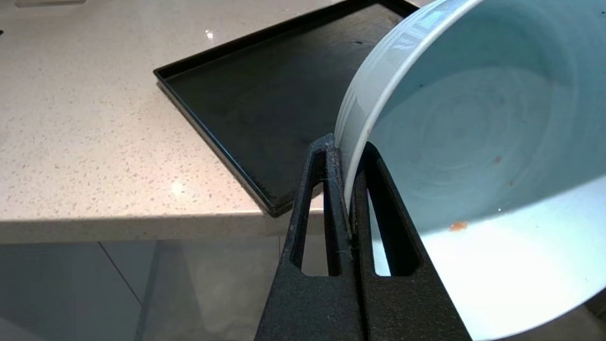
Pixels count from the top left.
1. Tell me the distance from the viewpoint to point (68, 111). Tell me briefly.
0.423 metres or so.
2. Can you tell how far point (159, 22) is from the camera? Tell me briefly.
It's roughly 0.542 metres from the lens.
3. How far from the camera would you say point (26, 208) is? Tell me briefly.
That's 0.342 metres.
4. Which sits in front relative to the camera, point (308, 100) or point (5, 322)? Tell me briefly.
Point (308, 100).
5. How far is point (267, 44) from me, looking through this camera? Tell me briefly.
It's roughly 0.504 metres from the lens.
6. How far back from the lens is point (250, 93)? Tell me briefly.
0.442 metres from the camera.
